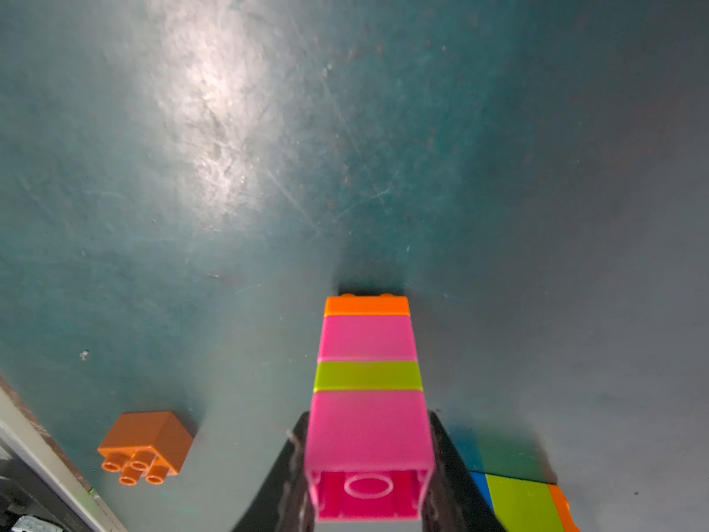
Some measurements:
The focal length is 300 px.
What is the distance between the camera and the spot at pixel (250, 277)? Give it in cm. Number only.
12.3
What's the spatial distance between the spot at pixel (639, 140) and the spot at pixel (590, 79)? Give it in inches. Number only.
1.0
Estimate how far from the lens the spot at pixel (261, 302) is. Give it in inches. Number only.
5.1
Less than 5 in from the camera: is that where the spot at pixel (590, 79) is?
Yes.
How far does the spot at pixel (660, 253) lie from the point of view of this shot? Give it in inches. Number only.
4.2
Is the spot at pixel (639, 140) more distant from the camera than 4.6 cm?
Yes.
